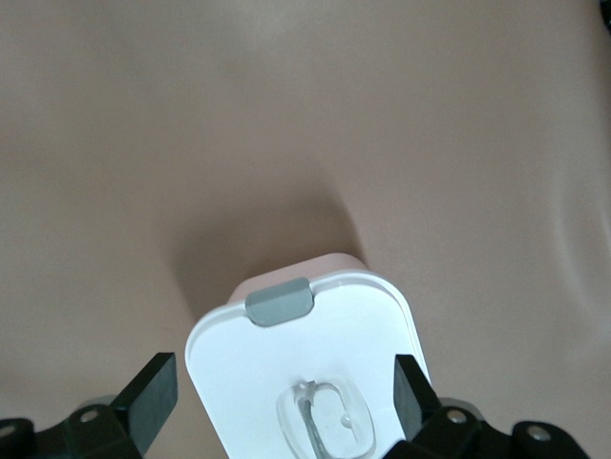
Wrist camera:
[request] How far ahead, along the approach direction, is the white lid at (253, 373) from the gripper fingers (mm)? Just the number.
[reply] 205
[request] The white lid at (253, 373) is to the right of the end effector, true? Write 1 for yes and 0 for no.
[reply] 0
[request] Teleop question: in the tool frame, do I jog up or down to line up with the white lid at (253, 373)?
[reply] down
